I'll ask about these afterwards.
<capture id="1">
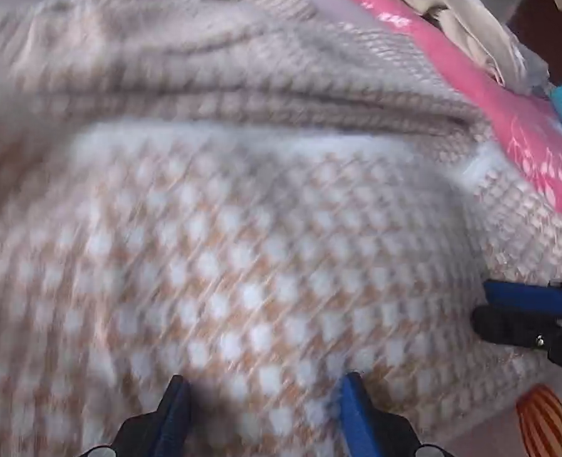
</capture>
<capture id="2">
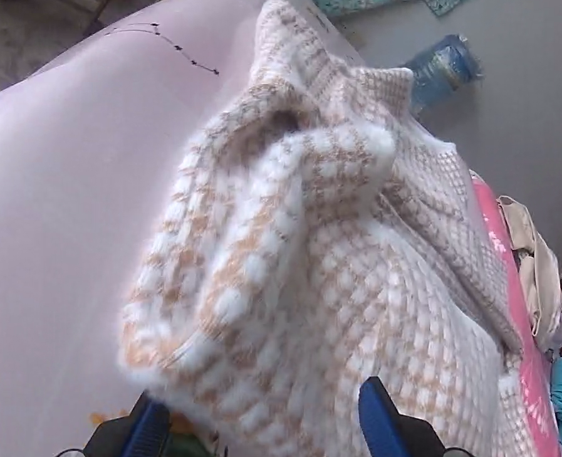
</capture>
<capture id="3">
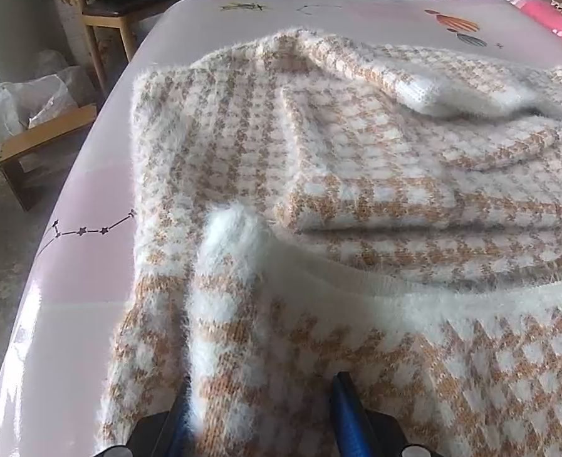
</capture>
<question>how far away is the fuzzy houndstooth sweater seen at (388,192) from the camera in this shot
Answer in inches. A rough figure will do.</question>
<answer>6 inches.</answer>
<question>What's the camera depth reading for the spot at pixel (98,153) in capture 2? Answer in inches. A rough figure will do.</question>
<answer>5 inches.</answer>
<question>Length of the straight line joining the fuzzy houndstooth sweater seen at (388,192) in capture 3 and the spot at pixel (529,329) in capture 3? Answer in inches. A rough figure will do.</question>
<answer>3 inches.</answer>
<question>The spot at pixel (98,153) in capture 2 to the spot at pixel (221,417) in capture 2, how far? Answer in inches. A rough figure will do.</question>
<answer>4 inches.</answer>
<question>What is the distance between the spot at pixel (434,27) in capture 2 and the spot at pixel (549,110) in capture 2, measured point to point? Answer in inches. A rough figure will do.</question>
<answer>33 inches.</answer>
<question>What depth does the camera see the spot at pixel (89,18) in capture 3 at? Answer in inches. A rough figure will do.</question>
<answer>37 inches.</answer>
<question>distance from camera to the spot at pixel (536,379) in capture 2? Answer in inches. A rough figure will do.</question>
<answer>19 inches.</answer>
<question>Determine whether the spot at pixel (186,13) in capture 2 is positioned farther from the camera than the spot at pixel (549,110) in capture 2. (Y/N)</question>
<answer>N.</answer>
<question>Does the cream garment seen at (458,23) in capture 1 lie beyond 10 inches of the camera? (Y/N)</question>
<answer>Y.</answer>
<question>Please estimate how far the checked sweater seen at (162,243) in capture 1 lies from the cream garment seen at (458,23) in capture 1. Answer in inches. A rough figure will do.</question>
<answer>27 inches.</answer>
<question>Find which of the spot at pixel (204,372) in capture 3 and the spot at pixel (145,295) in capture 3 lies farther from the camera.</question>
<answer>The spot at pixel (145,295) in capture 3.</answer>
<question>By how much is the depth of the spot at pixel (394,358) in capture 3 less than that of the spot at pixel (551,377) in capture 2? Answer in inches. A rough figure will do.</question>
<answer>29 inches.</answer>
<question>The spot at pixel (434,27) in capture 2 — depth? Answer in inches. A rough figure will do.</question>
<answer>63 inches.</answer>
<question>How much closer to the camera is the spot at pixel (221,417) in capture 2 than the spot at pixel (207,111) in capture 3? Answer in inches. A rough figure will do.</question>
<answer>4 inches.</answer>
